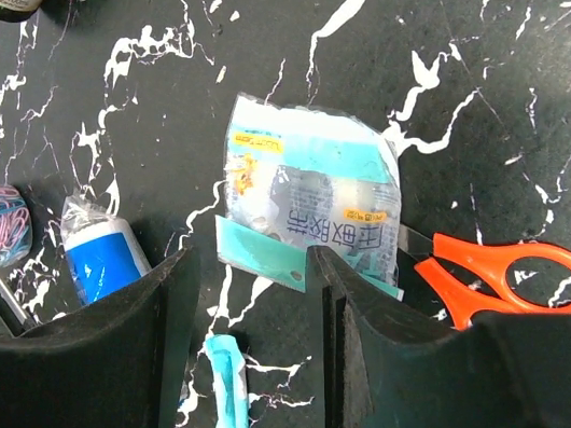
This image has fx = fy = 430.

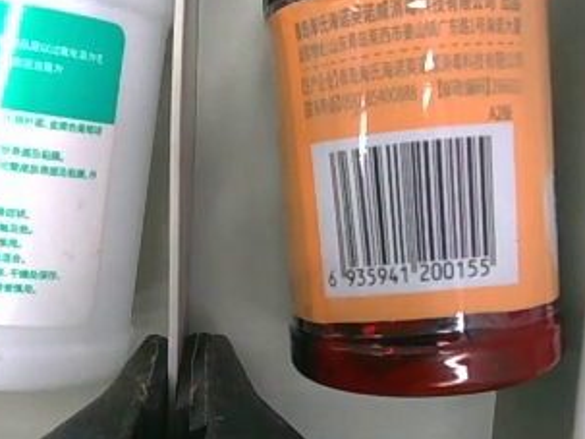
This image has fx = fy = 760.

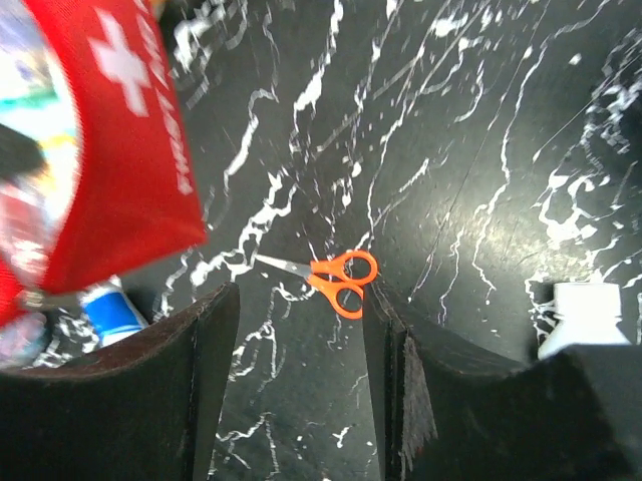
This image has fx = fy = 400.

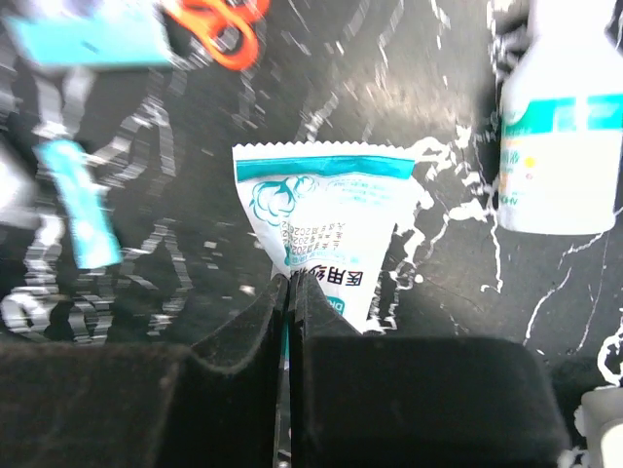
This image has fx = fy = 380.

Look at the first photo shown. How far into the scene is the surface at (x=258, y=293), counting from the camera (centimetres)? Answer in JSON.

{"result_cm": 18.8}

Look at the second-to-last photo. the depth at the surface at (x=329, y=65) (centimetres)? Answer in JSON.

{"result_cm": 28.5}

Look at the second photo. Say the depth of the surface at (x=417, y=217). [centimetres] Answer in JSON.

{"result_cm": 13.9}

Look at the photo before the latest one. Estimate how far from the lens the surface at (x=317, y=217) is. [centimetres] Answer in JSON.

{"result_cm": 28.2}

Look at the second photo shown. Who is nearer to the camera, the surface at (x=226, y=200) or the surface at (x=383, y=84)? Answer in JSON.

{"result": "surface at (x=383, y=84)"}

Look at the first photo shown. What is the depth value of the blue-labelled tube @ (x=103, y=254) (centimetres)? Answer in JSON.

{"result_cm": 19.9}

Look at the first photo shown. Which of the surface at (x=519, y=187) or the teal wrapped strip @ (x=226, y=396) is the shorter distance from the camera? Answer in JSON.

{"result": "surface at (x=519, y=187)"}

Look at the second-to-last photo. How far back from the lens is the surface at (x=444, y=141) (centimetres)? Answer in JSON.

{"result_cm": 25.7}

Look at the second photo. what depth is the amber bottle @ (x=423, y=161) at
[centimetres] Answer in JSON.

{"result_cm": 13.7}

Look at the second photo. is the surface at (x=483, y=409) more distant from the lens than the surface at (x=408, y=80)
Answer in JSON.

{"result": true}

